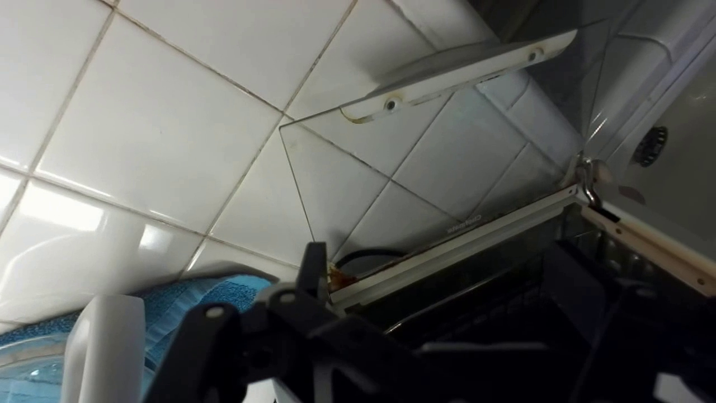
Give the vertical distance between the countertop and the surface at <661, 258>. approximately 12.7 centimeters
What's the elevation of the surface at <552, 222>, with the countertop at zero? approximately 3.2 centimeters
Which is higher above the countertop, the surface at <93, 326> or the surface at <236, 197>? the surface at <93, 326>
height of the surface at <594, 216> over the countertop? approximately 6.1 centimeters
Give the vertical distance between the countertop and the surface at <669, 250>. approximately 13.0 centimeters
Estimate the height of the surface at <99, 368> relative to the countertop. approximately 8.8 centimeters
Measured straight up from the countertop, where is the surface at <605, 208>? approximately 6.7 centimeters
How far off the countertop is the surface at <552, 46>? approximately 3.7 centimeters
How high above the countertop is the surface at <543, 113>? approximately 0.0 centimeters
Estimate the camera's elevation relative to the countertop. approximately 28.2 centimeters
